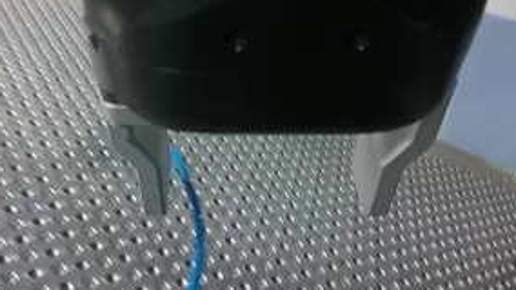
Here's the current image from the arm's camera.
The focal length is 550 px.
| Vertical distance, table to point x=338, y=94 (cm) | 22 |
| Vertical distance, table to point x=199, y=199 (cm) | 0 |
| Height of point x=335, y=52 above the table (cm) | 23 |
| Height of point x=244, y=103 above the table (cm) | 22 |
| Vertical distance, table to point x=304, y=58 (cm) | 23 |
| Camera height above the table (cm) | 25 |
